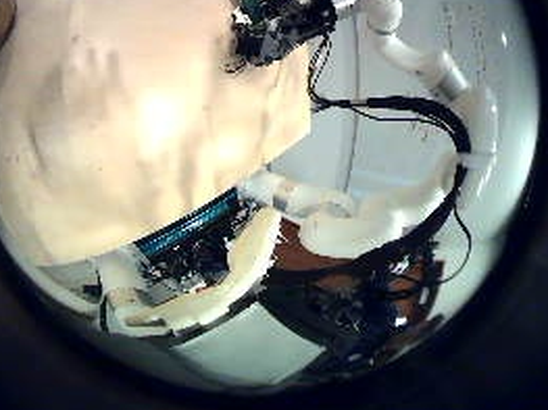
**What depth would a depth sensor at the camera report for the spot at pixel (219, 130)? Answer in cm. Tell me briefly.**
Roughly 29.8 centimeters.

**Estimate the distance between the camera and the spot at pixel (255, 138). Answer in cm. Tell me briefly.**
It's 40.2 centimeters away.

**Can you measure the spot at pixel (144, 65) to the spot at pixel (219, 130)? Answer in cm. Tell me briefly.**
19.8 centimeters

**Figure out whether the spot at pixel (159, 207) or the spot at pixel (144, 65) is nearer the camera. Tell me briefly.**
Should be the spot at pixel (144, 65).

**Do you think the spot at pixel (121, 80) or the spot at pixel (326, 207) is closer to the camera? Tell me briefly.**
The spot at pixel (121, 80) is closer.

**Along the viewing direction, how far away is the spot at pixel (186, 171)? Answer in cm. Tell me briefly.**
28.9 centimeters, roughly.

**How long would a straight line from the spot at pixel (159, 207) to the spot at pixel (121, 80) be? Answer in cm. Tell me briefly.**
Close to 23.8 centimeters.

